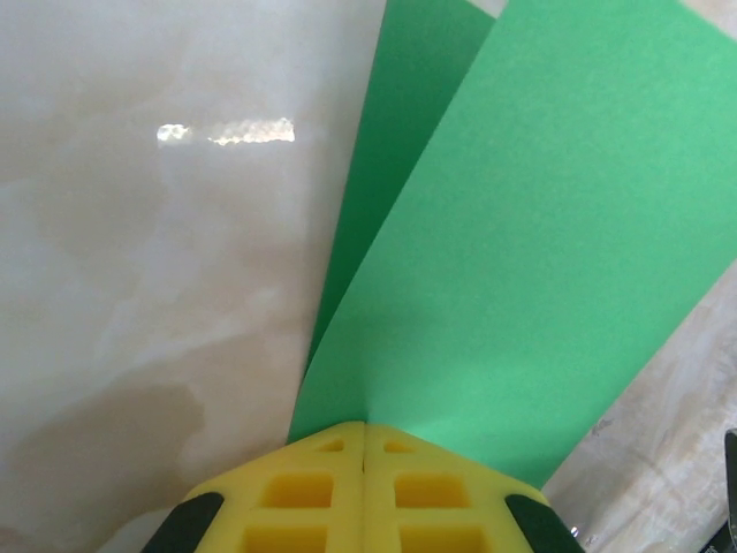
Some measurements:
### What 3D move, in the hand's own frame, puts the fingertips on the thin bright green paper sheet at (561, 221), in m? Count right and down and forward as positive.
0.036, -0.045, 0.010

